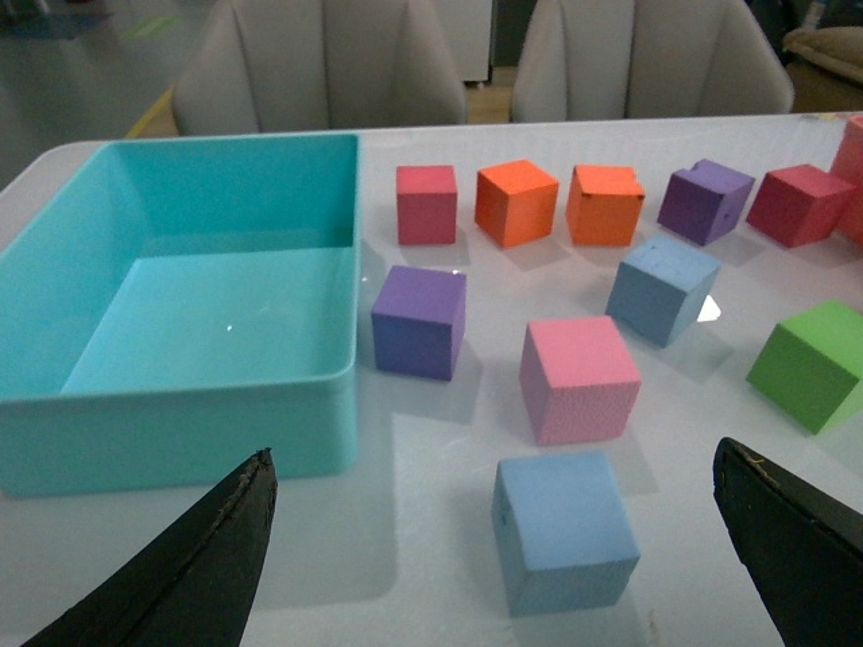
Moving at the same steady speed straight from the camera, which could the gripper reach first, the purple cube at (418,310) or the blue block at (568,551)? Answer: the blue block
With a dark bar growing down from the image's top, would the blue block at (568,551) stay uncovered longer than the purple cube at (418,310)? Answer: yes
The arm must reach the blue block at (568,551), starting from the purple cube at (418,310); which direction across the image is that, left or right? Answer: right
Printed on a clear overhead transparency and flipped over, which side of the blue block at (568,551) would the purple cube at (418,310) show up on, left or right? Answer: right
